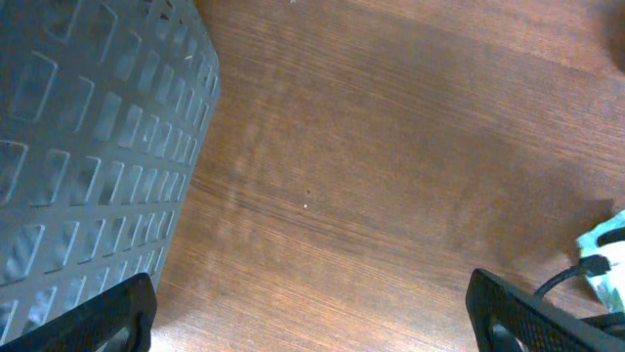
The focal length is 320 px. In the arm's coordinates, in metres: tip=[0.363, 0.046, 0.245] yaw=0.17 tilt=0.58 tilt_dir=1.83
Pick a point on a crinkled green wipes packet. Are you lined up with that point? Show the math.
Crinkled green wipes packet: pixel (606, 245)
Where the gripper would land: (325, 236)
Gap right in the image ≈ 0.218 m
Gap up in the image ≈ 0.001 m
Image right, in the arm's axes = (cos(yaw), sin(yaw)) = (cos(0.17), sin(0.17)) = (0.986, 0.169)
Image up, in the arm's axes = (-sin(yaw), cos(yaw)) = (-0.169, 0.986)
Move = gap right × image right + gap up × image up = 0.218 × (0.986, 0.169) + 0.001 × (-0.169, 0.986) = (0.215, 0.038) m
Target = tip + move = (0.363, 0.046) + (0.215, 0.038) = (0.578, 0.084) m
Distance to move = √(0.215² + 0.038²) = 0.218 m
Lined up (within 0.02 m)? 0.218 ≥ 0.02, so no
